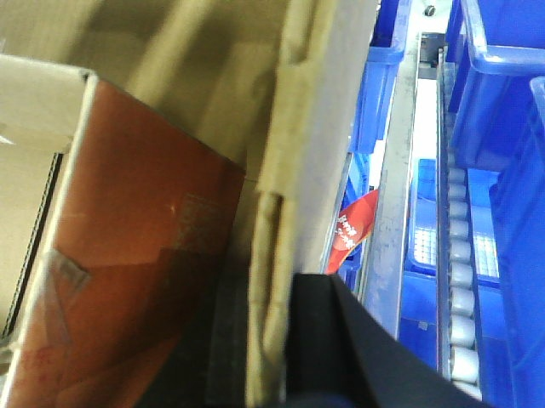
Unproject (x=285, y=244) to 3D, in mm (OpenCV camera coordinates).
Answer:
(3, 10, 78)

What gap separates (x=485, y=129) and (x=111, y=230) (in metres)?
0.502

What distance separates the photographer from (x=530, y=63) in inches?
16.57

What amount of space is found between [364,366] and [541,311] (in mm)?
344

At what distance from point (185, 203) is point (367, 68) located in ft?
1.327

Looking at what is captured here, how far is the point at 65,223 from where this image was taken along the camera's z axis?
11.2 cm

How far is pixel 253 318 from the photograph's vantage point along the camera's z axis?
78 mm

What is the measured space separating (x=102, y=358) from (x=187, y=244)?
5.6 centimetres

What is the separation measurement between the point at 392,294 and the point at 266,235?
0.360m

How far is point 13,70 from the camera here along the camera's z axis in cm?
13.3

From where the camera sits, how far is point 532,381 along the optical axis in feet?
1.092

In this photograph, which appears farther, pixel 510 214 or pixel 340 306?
pixel 510 214

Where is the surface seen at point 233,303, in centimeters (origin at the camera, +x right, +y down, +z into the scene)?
(-0.8, 2.5, 9.2)

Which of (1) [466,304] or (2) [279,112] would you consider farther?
(1) [466,304]

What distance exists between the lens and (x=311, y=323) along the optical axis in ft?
0.294

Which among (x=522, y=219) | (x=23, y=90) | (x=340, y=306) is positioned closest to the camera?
(x=340, y=306)

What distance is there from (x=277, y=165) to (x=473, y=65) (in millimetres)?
448

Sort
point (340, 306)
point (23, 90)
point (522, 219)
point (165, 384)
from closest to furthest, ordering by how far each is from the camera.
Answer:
point (165, 384) < point (340, 306) < point (23, 90) < point (522, 219)

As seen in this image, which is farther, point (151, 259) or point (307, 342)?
point (151, 259)

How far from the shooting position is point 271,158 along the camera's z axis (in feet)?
0.246

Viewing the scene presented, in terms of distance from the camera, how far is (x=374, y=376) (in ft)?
0.224

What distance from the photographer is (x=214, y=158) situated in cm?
19.1

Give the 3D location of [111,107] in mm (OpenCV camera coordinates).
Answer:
(-45, -23, 119)
